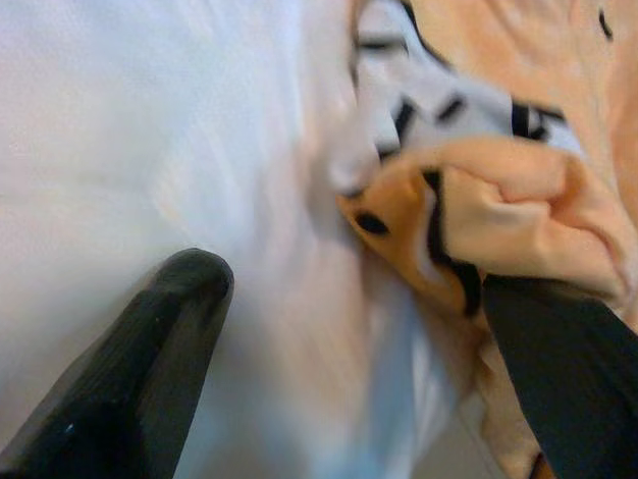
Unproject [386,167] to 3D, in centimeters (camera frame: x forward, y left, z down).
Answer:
(10.2, -1.7, -1.8)

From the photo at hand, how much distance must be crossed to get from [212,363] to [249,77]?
8.2 centimetres

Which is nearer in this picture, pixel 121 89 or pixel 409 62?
pixel 121 89

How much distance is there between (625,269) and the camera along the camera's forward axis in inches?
3.40

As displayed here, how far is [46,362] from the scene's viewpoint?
0.267ft

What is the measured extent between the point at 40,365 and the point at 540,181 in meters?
0.107

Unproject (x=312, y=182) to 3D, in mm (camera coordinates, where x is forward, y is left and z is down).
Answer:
(127, 2, -17)

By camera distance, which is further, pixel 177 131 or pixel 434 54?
pixel 434 54

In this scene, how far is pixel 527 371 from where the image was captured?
80 millimetres

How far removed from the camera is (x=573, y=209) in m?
0.086

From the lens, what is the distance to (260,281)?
113 millimetres

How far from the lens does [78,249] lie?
89 millimetres

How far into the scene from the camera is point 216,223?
110mm

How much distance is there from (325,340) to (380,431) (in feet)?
0.113

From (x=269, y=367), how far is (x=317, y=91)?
8.8 centimetres

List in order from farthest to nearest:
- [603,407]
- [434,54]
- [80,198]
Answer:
[434,54]
[80,198]
[603,407]

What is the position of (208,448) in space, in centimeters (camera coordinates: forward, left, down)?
(9.7, 2.6, 4.9)

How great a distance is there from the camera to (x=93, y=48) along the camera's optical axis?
0.097 metres

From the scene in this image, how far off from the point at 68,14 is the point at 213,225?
5.7cm

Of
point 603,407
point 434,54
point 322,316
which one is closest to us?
point 603,407

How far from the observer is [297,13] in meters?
0.140

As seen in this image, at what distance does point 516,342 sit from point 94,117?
4.13 inches
